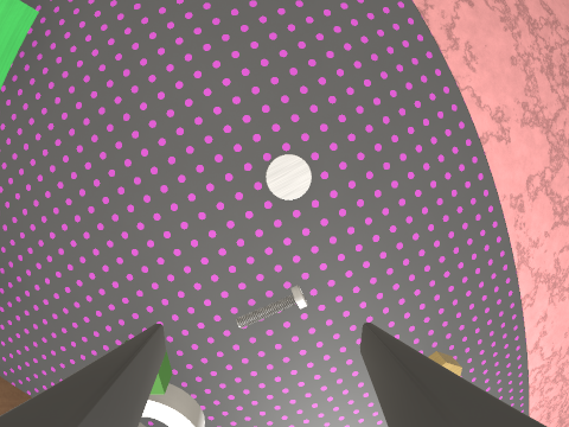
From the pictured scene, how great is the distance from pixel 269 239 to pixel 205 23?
0.11m

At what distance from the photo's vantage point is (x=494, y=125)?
108.8 centimetres

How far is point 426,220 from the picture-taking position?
168mm

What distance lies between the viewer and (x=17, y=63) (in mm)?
135

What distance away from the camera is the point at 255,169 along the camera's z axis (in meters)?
0.16

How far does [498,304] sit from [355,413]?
0.11 meters

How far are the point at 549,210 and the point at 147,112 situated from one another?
1581mm

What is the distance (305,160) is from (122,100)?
9.3 cm

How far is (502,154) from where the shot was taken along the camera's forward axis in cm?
110.9

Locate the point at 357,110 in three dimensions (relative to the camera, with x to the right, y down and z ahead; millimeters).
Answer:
(35, -49, 156)

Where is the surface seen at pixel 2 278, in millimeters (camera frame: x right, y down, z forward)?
(-169, 40, 154)

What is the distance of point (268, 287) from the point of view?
167 mm

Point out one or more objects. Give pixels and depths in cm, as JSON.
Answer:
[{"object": "coin", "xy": [288, 177], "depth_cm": 15.7}, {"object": "bolt", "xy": [274, 307], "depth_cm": 16.1}]

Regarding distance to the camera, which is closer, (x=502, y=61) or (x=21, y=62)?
(x=21, y=62)

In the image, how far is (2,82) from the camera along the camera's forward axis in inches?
5.31

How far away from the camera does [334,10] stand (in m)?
0.15

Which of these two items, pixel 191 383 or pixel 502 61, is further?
pixel 502 61
